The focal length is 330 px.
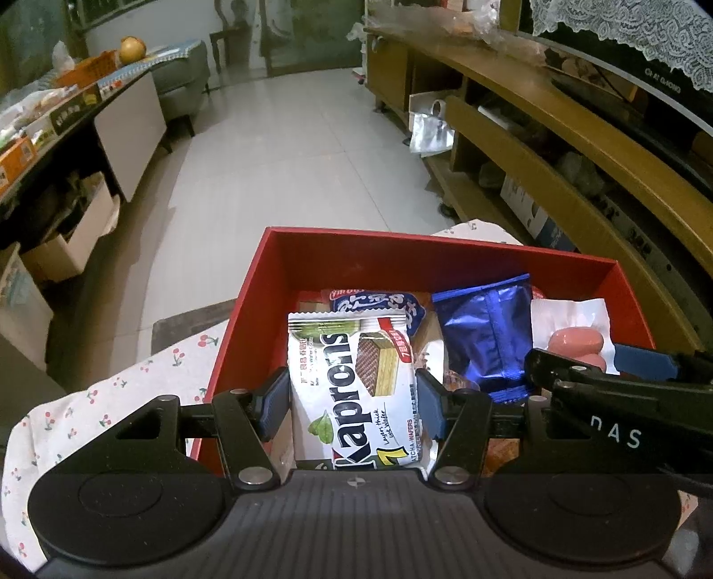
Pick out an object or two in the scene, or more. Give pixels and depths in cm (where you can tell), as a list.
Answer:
- blue foil pack (486, 330): 21.0 cm
- cluttered dark table (58, 112)
- red box (268, 267): 21.6 cm
- sausage pack (575, 339): 16.0 cm
- cherry-print cloth (112, 392): 21.1 cm

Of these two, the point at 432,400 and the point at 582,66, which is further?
the point at 582,66

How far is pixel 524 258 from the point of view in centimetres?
22.2

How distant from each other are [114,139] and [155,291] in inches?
17.49

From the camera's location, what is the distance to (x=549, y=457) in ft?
0.197

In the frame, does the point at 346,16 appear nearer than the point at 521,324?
No

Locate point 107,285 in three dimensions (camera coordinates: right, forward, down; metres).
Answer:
(-0.635, 0.669, -0.044)

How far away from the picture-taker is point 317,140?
1098mm

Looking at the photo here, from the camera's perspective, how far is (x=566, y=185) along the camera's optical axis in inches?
13.46

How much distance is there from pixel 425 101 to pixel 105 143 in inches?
33.03

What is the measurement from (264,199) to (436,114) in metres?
0.518

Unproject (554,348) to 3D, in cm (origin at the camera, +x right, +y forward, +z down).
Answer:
(11.0, 16.3, 2.5)

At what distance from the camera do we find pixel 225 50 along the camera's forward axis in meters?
2.219

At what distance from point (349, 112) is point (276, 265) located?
1340 millimetres

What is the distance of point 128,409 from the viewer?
206 mm

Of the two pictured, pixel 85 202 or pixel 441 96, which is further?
pixel 441 96

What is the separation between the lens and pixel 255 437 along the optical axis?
0.076 meters

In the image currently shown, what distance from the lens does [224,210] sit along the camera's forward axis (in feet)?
2.769
